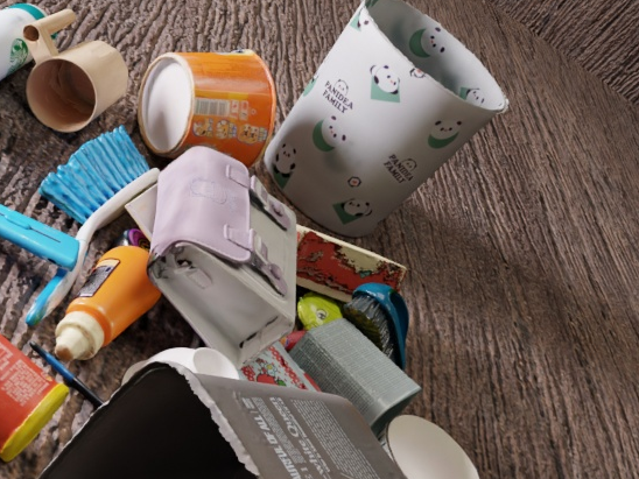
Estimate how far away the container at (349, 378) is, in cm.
106.4
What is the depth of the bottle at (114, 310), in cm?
95.9
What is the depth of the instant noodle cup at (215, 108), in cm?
127.1
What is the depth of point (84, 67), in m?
1.152
